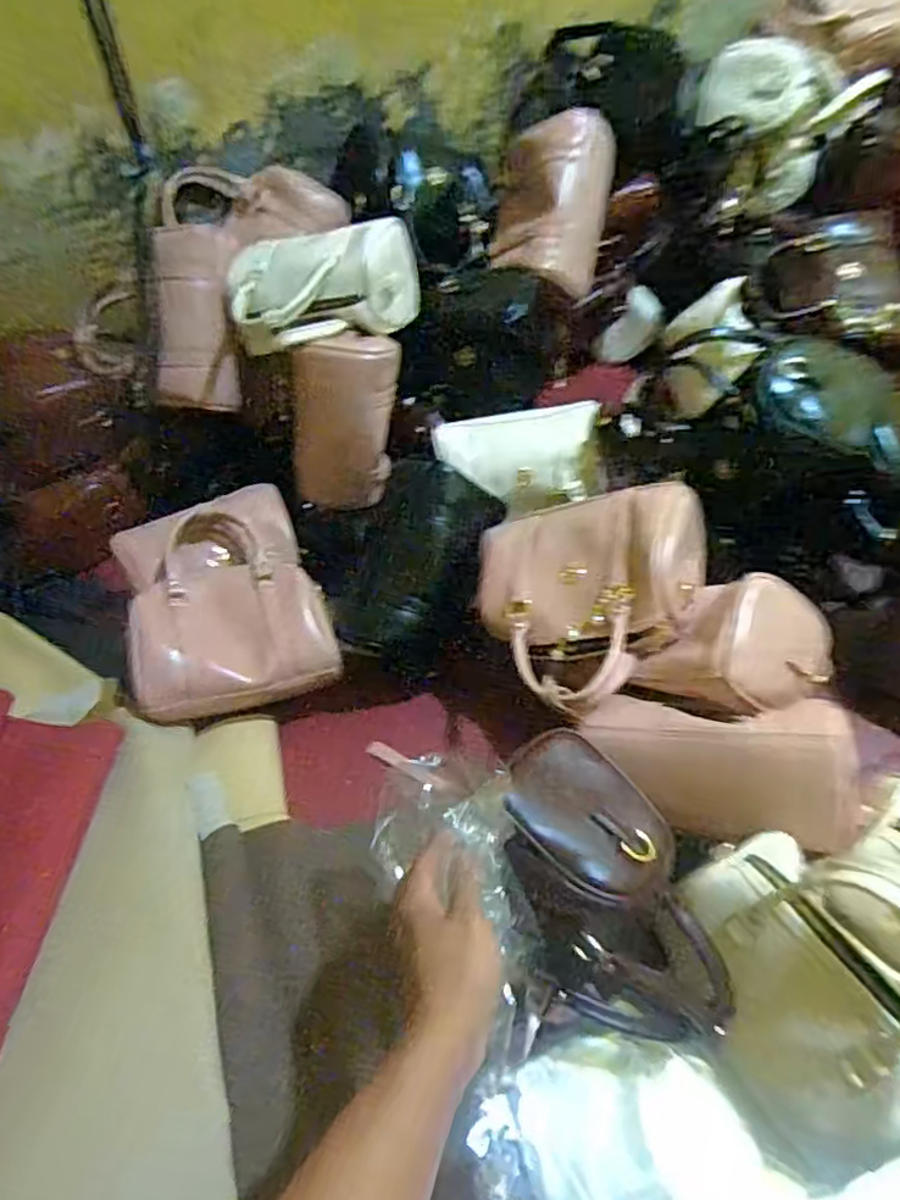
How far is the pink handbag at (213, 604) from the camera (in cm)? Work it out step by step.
Edges: (182, 510), (249, 710)
Real size ~ 24.7 cm
Apparent size = sqrt((249 - 182)**2 + (710 - 510)**2) = 211 px
Focal length ~ 720 px
Depth = focal length * real size / apparent size = 720 * 24.7 / 211 = 84.3 cm
